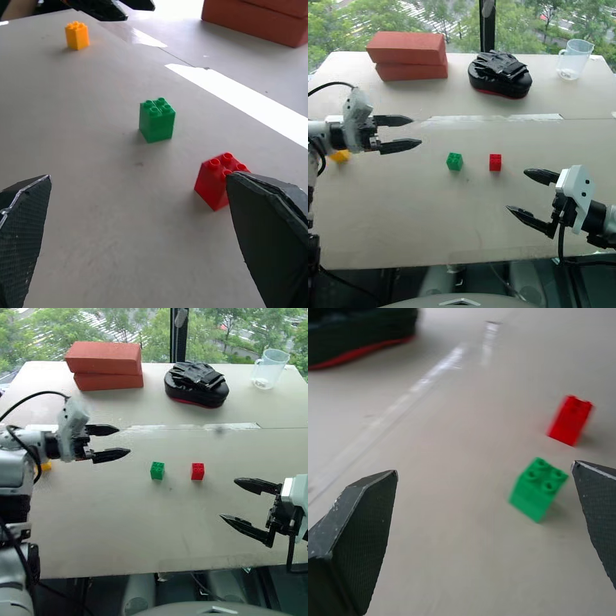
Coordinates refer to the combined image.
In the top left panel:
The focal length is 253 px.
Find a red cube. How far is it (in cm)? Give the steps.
Location: (218, 180)
Edges: (203, 200), (233, 156)
Apparent size = sqrt((233 - 203)^2 + (200 - 156)^2) = 53 px
Real size ≈ 4.8 cm
Depth = focal length * real size / apparent size = 253 * 4.8 / 53 = 22.9 cm
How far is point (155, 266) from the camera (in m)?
0.19
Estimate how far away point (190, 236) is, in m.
0.21
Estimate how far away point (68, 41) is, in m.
0.51
